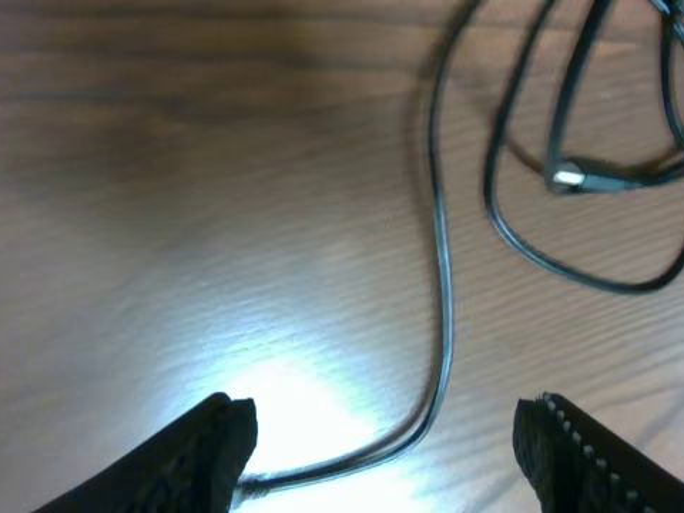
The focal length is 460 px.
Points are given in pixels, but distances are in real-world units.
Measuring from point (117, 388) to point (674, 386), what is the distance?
0.269m

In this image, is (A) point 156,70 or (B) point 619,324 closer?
(A) point 156,70

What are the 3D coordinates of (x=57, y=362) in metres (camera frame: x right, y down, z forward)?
(-0.096, 0.036, 0.166)

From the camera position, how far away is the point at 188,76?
0.536 feet

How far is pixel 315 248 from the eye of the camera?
0.181 m

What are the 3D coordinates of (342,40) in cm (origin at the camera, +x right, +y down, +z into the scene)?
(0.1, -8.0, 17.3)

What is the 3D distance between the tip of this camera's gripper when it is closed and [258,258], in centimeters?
9.7

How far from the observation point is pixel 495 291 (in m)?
0.201

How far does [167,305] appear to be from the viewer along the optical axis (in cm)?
17.2

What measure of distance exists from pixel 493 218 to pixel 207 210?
11.6cm

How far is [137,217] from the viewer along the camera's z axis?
0.166m

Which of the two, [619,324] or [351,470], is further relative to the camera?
[619,324]

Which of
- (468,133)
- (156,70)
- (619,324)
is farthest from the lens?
(619,324)

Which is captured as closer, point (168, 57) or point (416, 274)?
point (168, 57)

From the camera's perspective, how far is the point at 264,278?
178 mm

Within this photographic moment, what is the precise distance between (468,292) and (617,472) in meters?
0.137

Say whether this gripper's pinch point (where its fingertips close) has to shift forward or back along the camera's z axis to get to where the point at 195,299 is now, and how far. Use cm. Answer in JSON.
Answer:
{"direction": "forward", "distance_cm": 7.9}

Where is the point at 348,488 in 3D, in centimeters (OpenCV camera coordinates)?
(0.3, 9.9, 19.7)

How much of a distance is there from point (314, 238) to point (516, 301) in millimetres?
97

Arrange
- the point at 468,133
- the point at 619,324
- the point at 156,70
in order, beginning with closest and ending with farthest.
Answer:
1. the point at 156,70
2. the point at 468,133
3. the point at 619,324

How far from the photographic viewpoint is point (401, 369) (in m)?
0.196

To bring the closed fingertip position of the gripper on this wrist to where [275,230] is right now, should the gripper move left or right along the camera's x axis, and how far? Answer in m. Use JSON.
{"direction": "left", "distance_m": 0.033}

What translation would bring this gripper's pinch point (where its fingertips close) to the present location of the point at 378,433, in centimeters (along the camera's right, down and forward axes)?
(0.7, 4.2, 10.2)

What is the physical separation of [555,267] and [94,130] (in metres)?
0.190

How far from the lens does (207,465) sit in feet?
0.280

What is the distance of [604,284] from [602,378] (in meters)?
0.049

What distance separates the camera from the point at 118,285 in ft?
0.549
